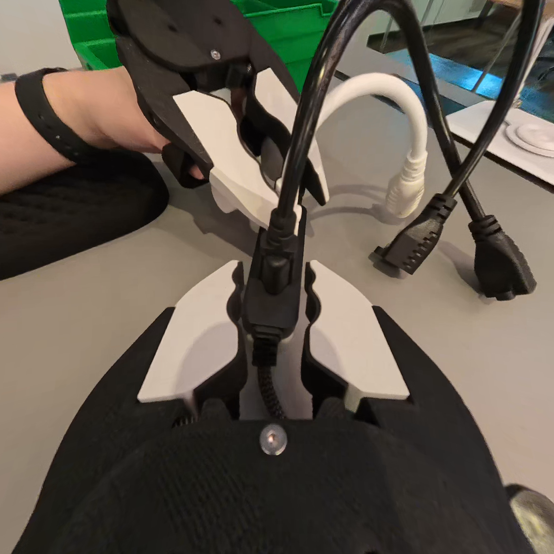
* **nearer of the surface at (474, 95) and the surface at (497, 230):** the surface at (497, 230)
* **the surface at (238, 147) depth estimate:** 13.3 cm
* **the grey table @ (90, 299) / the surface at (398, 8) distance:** 25.6 cm
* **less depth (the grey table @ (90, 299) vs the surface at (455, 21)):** the grey table @ (90, 299)
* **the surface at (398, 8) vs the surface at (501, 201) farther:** the surface at (501, 201)
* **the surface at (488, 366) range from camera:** 16.4 cm
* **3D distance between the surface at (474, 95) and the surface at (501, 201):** 30.1 cm
